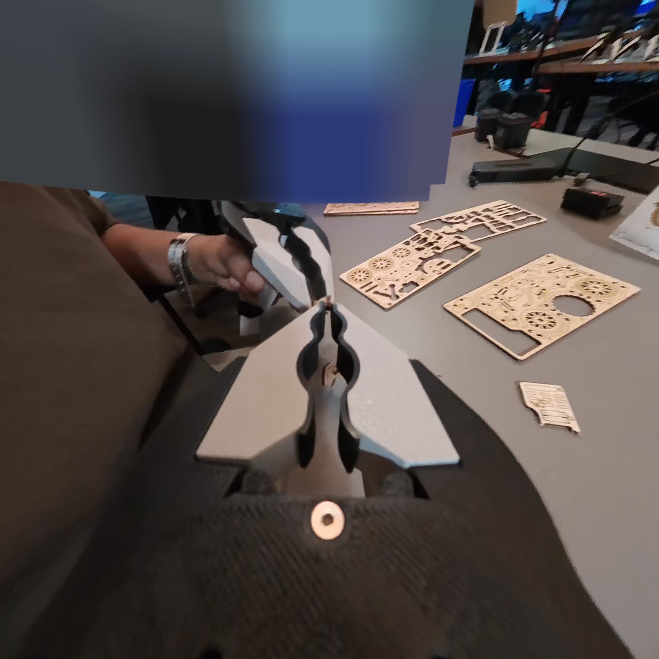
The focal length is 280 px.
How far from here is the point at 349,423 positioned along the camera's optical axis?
7.2cm

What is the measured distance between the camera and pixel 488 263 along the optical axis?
1.117ft

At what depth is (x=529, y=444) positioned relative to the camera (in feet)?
0.62

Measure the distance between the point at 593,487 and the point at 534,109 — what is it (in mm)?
787

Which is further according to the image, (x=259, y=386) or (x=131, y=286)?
(x=131, y=286)

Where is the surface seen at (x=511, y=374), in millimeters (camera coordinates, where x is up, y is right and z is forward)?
(-37, 150, 228)

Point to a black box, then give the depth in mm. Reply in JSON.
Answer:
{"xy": [592, 203], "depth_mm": 374}

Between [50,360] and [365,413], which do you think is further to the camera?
[50,360]

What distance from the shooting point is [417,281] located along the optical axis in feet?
1.07

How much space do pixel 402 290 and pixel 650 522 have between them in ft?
0.81

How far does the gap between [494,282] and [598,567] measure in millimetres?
246

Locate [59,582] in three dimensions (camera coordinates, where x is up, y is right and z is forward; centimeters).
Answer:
(-11.5, -12.3, 12.6)

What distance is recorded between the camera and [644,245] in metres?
0.30

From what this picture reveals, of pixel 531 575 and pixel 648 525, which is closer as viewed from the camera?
pixel 531 575

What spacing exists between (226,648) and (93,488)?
158 millimetres

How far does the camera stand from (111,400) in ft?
0.55

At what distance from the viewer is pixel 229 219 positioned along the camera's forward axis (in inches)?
8.23

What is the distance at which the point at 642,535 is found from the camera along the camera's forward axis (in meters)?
0.15
